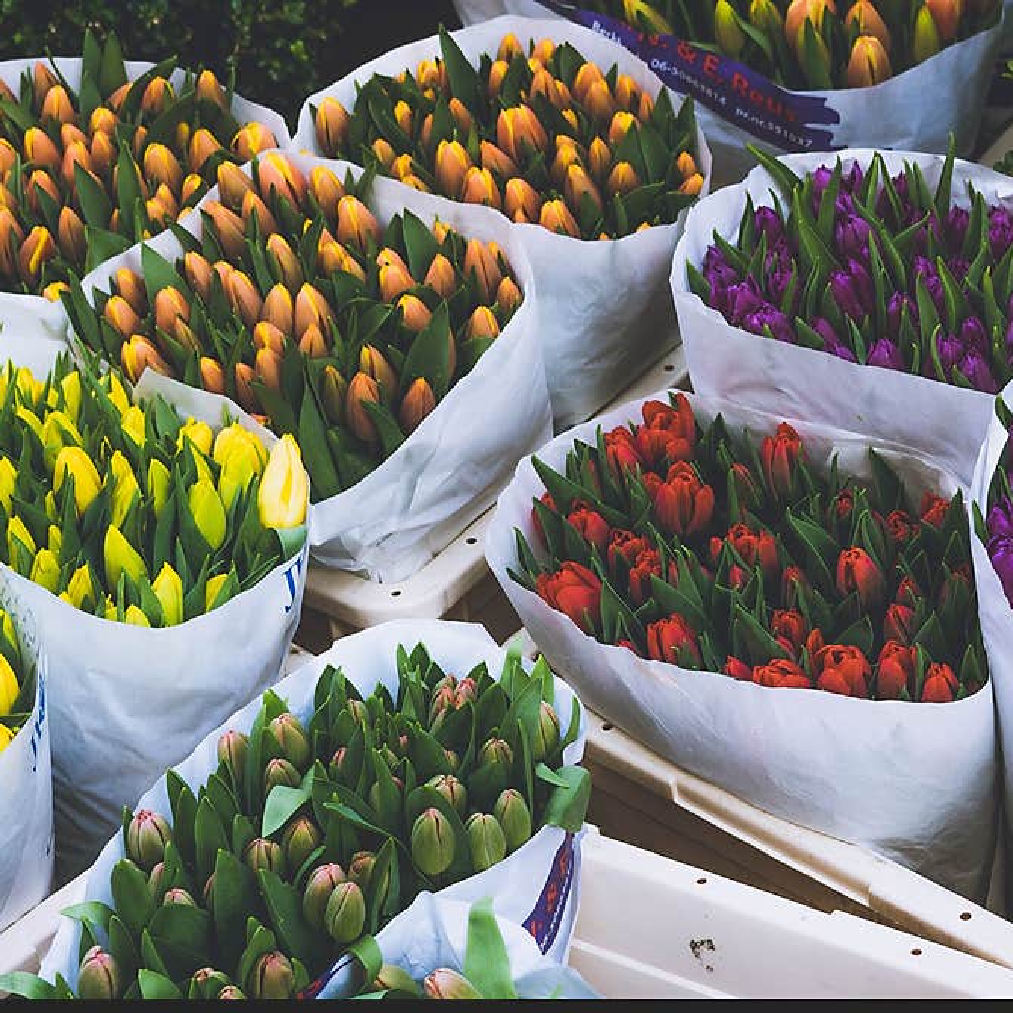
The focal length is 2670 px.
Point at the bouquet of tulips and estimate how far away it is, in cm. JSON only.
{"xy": [320, 830], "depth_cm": 142.2}
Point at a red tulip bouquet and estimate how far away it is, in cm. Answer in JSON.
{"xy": [765, 617], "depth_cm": 156.5}
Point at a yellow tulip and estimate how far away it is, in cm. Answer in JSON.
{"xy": [283, 486], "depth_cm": 163.5}
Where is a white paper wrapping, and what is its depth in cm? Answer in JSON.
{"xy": [371, 670], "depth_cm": 155.3}
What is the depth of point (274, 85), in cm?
222.4
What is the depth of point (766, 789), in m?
1.57
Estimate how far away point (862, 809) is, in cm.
155.1
